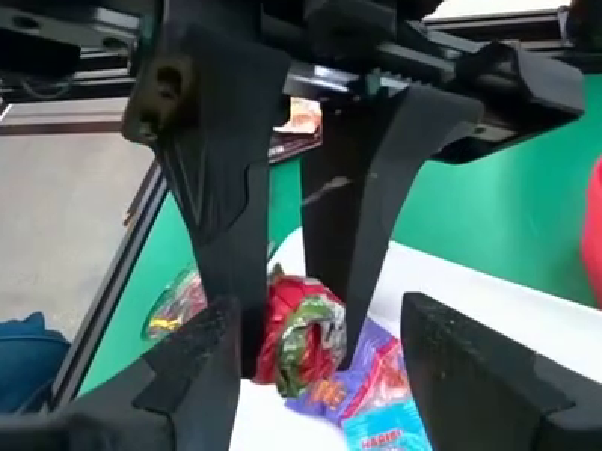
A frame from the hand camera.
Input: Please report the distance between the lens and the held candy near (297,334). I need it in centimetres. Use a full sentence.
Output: From the viewpoint of this photo, the held candy near (297,334) is 12 cm away.
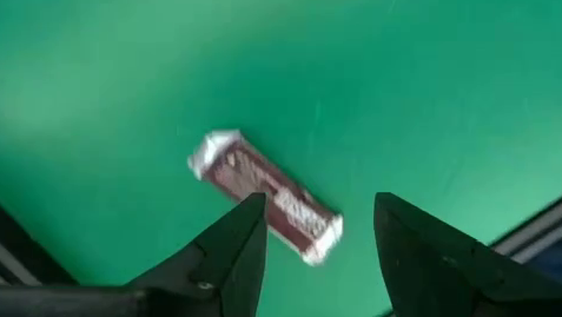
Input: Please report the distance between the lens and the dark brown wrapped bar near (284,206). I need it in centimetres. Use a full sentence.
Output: From the viewpoint of this photo, the dark brown wrapped bar near (284,206) is 20 cm away.
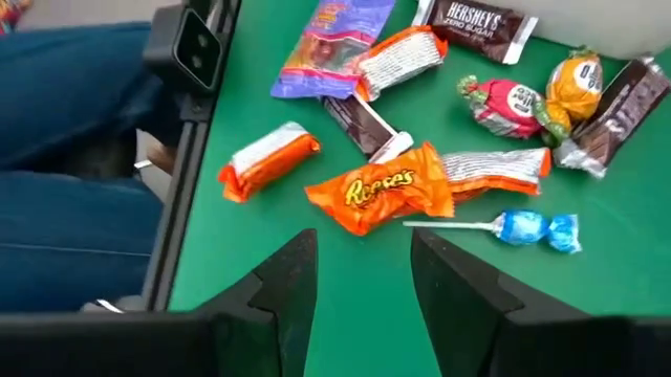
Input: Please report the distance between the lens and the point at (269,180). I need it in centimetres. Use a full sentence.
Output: From the viewpoint of this photo, the point at (269,180) is 22 cm away.
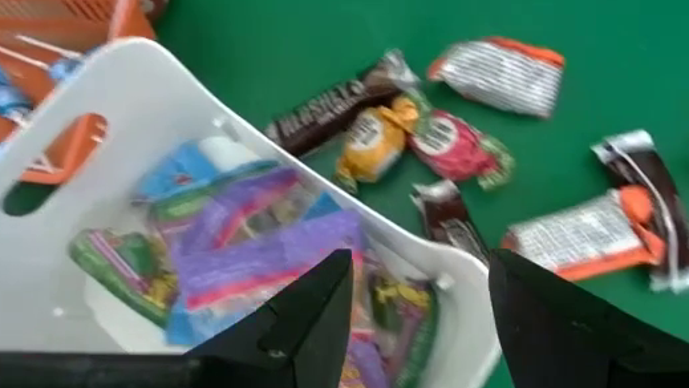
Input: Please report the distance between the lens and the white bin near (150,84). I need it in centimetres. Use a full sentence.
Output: From the viewpoint of this photo, the white bin near (150,84) is 20 cm away.
